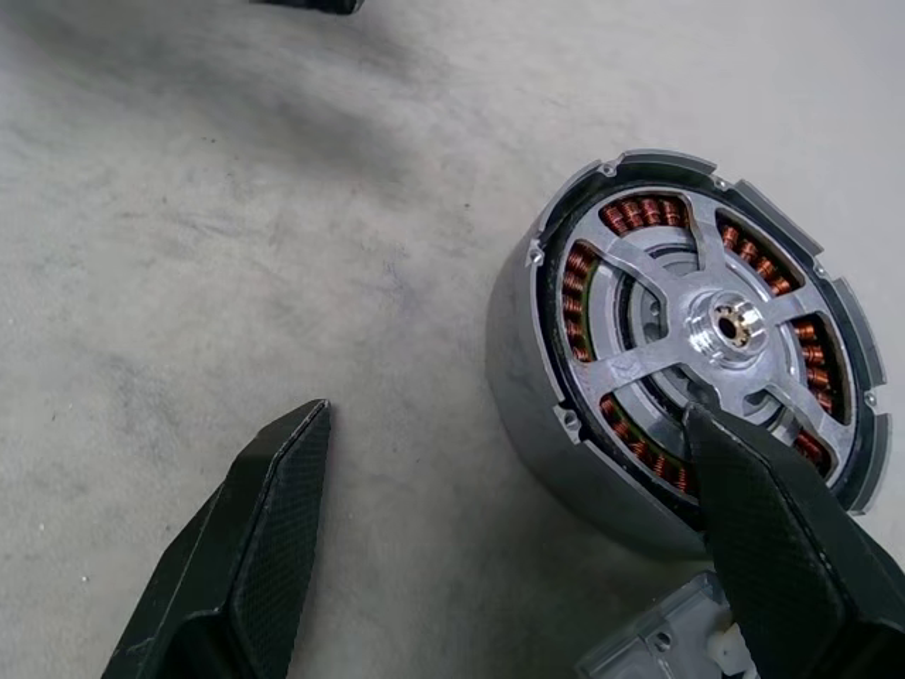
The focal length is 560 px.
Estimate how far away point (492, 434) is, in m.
0.118
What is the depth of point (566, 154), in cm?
16.6
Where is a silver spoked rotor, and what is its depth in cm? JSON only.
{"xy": [641, 287], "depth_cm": 11.1}
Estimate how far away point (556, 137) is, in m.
0.167
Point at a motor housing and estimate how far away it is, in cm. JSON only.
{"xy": [511, 379], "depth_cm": 10.9}
